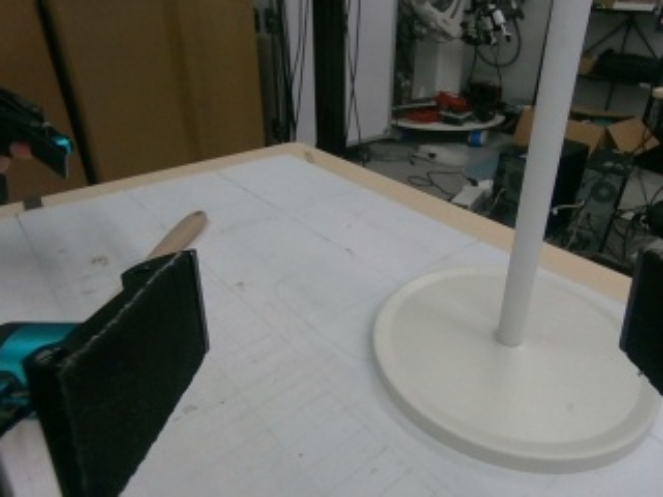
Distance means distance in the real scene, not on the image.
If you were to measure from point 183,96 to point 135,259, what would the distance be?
1.718 m

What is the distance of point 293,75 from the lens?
193.8cm

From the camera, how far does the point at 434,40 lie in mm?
2846

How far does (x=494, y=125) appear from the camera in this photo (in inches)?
119.36

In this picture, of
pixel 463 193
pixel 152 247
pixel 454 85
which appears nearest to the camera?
pixel 152 247

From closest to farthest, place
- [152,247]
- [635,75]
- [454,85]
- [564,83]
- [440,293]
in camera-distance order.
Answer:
[564,83], [440,293], [152,247], [635,75], [454,85]

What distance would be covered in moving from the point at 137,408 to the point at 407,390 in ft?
0.795

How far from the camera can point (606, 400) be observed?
0.275 m

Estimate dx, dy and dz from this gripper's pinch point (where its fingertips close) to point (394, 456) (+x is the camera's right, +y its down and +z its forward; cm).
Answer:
(2.0, 11.7, 15.2)

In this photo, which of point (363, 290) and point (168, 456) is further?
point (363, 290)

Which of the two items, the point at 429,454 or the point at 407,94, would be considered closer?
the point at 429,454

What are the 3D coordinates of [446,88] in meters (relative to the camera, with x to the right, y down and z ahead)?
(0.814, -1.133, 3.119)

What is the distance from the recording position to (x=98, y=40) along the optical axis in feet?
5.707

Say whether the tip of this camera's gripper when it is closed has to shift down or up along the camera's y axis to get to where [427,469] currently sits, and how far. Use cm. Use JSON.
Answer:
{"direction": "down", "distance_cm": 12.1}

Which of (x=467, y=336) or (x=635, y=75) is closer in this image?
(x=467, y=336)

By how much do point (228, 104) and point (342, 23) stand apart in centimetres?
86.1

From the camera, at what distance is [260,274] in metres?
0.446

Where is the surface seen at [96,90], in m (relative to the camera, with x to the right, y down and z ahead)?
(-0.900, -0.610, 1.792)

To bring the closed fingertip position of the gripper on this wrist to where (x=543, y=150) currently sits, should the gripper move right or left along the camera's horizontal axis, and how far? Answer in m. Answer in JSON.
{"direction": "right", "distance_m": 0.111}

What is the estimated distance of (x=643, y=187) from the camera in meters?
2.281

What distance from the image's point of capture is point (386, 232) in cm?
51.4

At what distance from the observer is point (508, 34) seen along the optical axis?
2796mm

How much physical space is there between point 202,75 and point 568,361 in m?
2.040

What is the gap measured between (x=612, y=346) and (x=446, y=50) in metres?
3.078

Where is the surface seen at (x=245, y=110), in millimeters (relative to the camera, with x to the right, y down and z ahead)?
(-409, -664, 2200)

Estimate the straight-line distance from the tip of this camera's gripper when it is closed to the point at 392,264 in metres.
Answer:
0.345

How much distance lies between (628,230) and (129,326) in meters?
2.184
